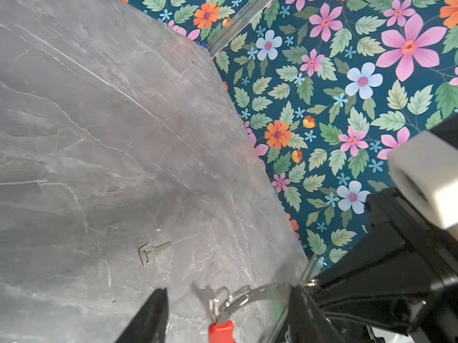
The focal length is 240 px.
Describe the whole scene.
A black gripper reaches over a grey, marble-patterned surface with a small metal piece lying on it. Near the gripper's fingers is a metal item with a bright red-orange part. Beyond the surface's edge is a dark teal pattern of pink, orange and pale blue flowers with green leaves.
Across and up/down, how far is the point at (228,341) from where the TCP is pointing in mm? Format: JSON Positive means left and down.
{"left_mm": 0, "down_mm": 91}
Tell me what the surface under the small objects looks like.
It is a smooth grey surface with a marble-like pattern of pale veins.
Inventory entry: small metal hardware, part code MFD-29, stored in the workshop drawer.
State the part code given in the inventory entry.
MFD-29
How far must the end effector move forward until its tips are level with the point at (210,300) in mm? Format: JSON
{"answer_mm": 171}
How far past the fingertips, in the pointing direction, is the point at (228,341) in mm? Format: JSON
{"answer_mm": 37}
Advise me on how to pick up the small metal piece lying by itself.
Pinch it gently with the fingertips close to the surface, since it is small and thin and could easily slip.
